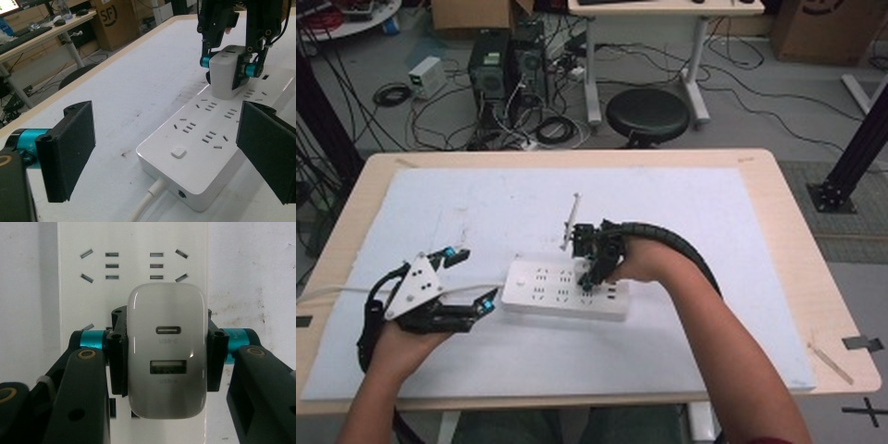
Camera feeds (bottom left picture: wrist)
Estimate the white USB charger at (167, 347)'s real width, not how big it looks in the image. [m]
0.024 metres.
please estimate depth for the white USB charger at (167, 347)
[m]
0.062 metres.
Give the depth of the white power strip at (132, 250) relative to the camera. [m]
0.113 metres.
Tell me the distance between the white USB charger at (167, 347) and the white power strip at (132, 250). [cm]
7.4 centimetres.
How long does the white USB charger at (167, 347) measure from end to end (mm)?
43 millimetres.
